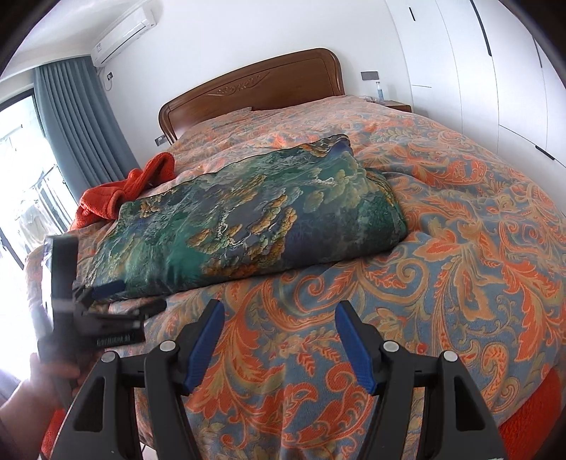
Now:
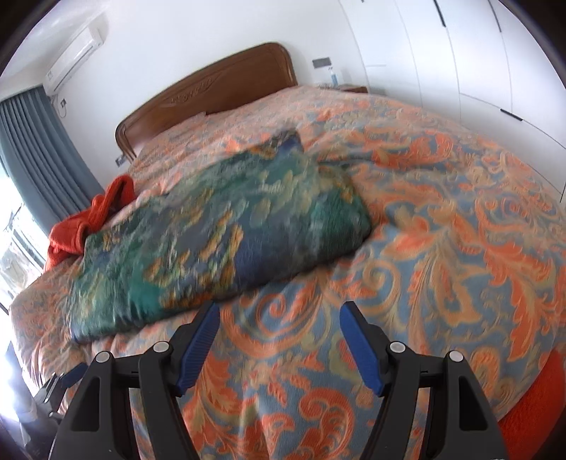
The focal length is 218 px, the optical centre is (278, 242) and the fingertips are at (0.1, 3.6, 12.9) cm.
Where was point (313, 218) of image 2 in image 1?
[360, 213]
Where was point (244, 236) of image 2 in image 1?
[297, 219]
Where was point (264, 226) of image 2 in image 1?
[316, 213]
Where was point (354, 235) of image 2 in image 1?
[394, 234]
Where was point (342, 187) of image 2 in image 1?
[385, 192]
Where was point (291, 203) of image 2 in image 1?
[342, 197]
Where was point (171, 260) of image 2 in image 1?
[221, 231]
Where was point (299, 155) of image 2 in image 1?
[350, 158]
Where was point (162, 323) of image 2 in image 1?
[197, 291]
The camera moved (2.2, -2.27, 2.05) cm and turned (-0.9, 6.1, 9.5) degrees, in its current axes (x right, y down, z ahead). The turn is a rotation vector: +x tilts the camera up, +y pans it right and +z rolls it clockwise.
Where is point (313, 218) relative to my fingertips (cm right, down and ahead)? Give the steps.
In image 1: (360, 213)
Lens distortion: too large to triangulate
Estimated depth ~ 19.0 cm
Right of the camera = (x - centre x) * depth / focal length = (313 - 278) * 19.0 / 218 = 3.1 cm
Down from the camera = (y - centre y) * depth / focal length = (218 - 242) * 19.0 / 218 = -2.1 cm
Offset = (right, down, depth) - fingertips = (3.1, -2.1, 19.0) - (0.1, 3.6, 12.9) = (3.0, -5.7, 6.1) cm
Would closing now pinch that exact spot? no
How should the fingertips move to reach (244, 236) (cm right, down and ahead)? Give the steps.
In image 1: (297, 219)
Lens distortion: small
Corrected for the turn = (297, 219) rotated by (0.9, -6.1, -9.5) degrees = (270, 215)
Shift in x = 270 - 244 = 26 px
Pixels from centre = 270 - 278 = -8 px
Depth = (focal length * move right - pixels from centre * move ahead) / shift = (218 * 2.2 - (-8) * 2.05) / 26 = (479.6 - (-16.4)) / 26 = 496 / 26 = 19.1 cm
Right of the camera = (x - centre x) * depth / focal length = (244 - 278) * 19.1 / 218 = -3.0 cm
Down from the camera = (y - centre y) * depth / focal length = (236 - 242) * 19.1 / 218 = -0.5 cm
Offset = (right, down, depth) - fingertips = (-3.0, -0.5, 19.1) - (0.1, 3.6, 12.9) = (-3.1, -4.1, 6.2) cm
Would closing now pinch that exact spot? no
